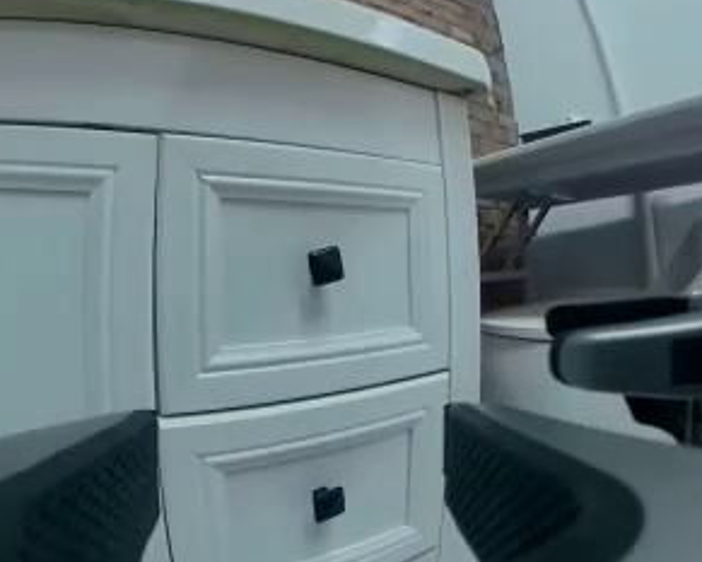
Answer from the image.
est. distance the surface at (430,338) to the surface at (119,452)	331 mm
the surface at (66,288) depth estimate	204 mm
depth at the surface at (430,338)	372 mm
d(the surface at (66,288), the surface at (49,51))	176 mm
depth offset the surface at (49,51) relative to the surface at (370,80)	-145 mm
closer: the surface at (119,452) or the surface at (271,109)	The surface at (119,452)
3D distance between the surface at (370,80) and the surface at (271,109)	111 mm
